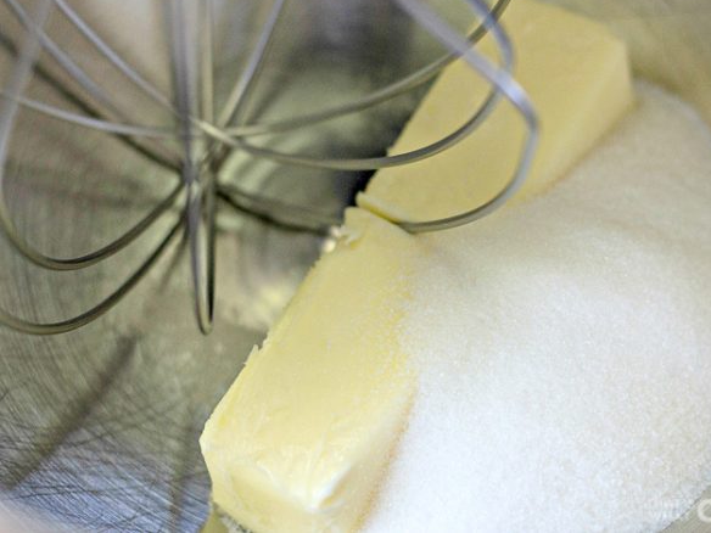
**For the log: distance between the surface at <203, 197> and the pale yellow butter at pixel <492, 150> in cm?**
About 7.8 cm

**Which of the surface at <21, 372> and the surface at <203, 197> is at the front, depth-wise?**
The surface at <21, 372>

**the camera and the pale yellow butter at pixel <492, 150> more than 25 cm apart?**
Yes

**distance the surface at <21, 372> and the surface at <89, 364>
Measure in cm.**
About 1.7 cm

